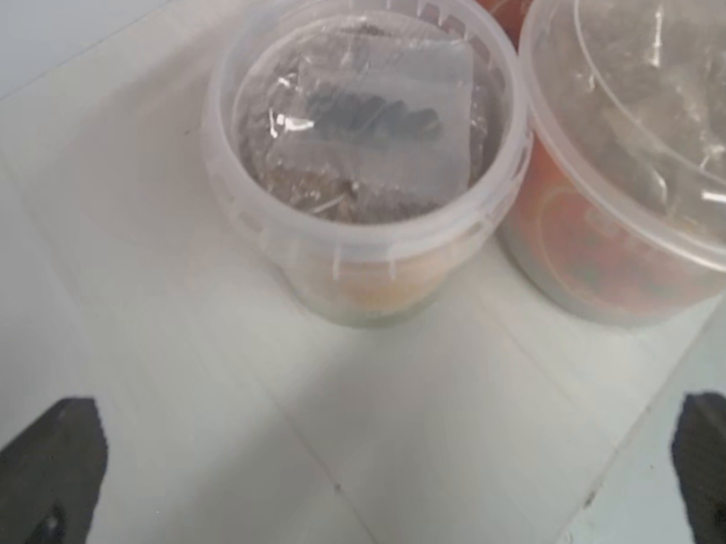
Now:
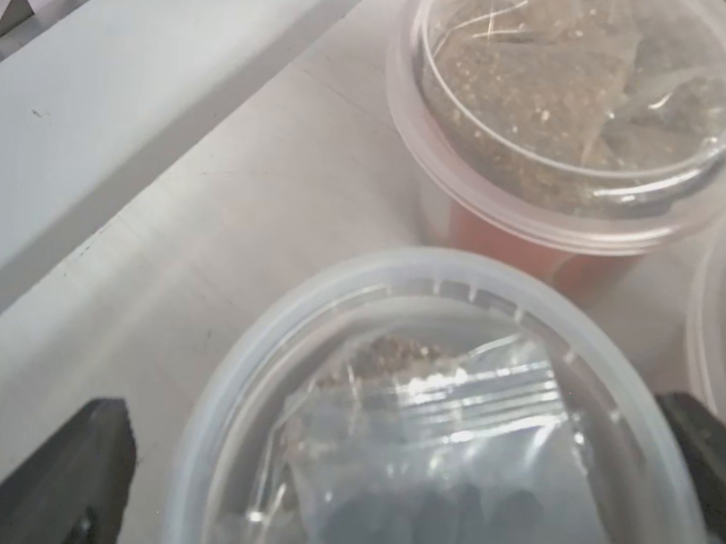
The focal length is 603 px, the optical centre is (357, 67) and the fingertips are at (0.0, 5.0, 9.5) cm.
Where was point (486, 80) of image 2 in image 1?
out of view
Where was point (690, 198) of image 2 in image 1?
out of view
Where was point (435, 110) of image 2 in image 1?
out of view
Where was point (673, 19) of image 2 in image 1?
out of view
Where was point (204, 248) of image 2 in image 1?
[243, 13]
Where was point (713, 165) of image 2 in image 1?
out of view
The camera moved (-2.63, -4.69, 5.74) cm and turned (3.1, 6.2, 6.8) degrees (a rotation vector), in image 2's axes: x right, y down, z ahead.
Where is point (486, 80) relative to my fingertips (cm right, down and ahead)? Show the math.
In image 1: out of view, so can't triangulate
Depth by eye ≈ 13.1 cm
Right of the camera = (x - centre x) × depth / focal length = (486 - 357) × 13.1 / 603 = 2.8 cm
Down from the camera = (y - centre y) × depth / focal length = (80 - 67) × 13.1 / 603 = 0.3 cm
Offset = (right, down, depth) - fingertips = (2.8, 0.3, 13.1) - (0.0, 5.0, 9.5) = (2.8, -4.7, 3.6) cm
Would closing now pinch that exact spot? no
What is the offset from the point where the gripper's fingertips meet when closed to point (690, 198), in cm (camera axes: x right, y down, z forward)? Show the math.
In image 1: out of view, so can't triangulate
Depth by eye ≈ 11.4 cm
Right of the camera ≈ 6.2 cm
Down from the camera ≈ 2.3 cm
Offset = (right, down, depth) - fingertips = (6.2, 2.3, 11.4) - (0.0, 5.0, 9.5) = (6.2, -2.7, 1.9) cm
Would closing now pinch that exact spot? no
